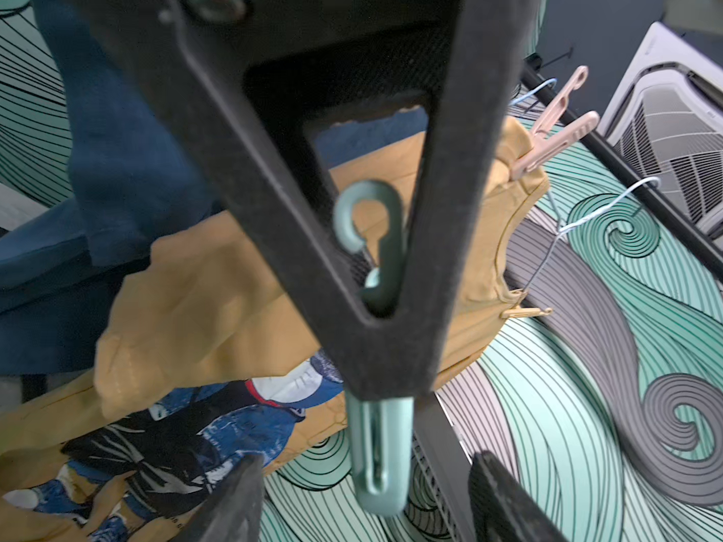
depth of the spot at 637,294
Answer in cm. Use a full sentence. Looking through the camera, the spot at 637,294 is about 59.0 cm away.
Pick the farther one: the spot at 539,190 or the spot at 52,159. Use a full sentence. Between the spot at 539,190 and the spot at 52,159, the more distant from the lens is the spot at 52,159.
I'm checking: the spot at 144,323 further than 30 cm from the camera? nope
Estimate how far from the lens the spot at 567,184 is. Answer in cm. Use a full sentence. The spot at 567,184 sits 69.3 cm from the camera.
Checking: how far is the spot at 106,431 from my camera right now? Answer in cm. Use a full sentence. The camera depth at the spot at 106,431 is 33.3 cm.
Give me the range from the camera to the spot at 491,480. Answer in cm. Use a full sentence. The distance between the lens and the spot at 491,480 is 8.1 cm.
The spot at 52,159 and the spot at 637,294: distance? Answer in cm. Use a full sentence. Measured in 3D, the distance from the spot at 52,159 to the spot at 637,294 is 95.5 cm.
